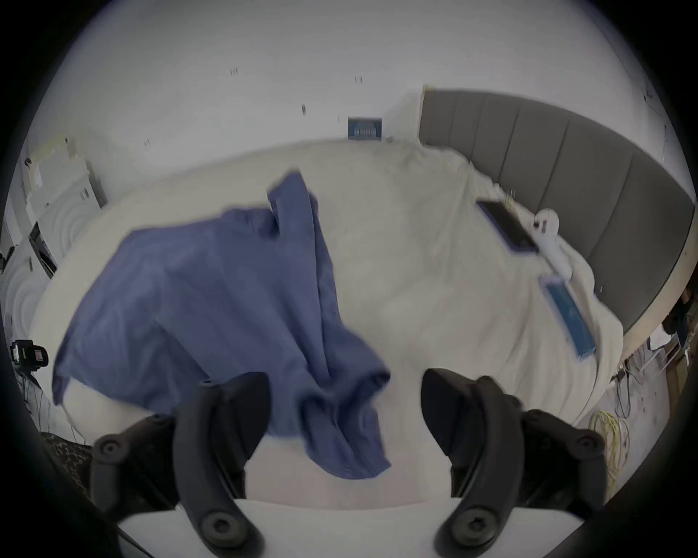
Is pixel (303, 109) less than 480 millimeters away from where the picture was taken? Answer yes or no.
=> No.
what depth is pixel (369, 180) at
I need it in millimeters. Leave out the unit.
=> 436
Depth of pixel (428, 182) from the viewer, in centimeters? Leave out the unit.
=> 43.3
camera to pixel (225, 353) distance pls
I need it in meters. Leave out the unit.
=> 0.176
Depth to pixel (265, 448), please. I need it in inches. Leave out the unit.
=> 5.1
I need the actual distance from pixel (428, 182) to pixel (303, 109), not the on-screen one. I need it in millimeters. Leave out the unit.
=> 819
